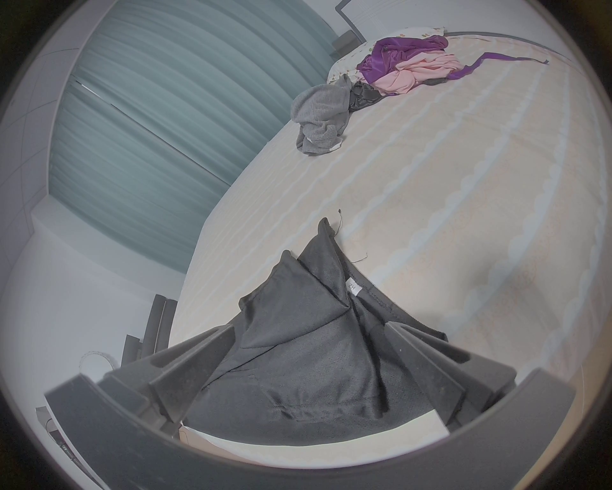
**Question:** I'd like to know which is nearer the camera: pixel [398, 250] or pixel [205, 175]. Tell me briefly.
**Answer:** The closer one is pixel [398, 250].

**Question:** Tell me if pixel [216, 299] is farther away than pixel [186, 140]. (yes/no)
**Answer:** No.

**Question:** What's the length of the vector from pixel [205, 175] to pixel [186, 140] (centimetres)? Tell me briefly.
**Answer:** Around 37.7cm.

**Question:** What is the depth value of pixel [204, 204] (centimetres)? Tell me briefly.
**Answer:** That's 158.9cm.

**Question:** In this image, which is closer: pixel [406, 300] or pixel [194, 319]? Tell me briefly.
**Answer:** Pixel [406, 300], it seems.

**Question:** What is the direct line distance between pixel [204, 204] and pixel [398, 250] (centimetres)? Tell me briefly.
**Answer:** ~191.8cm

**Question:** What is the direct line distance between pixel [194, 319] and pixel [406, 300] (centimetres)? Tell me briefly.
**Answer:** That's roughly 62.2cm.

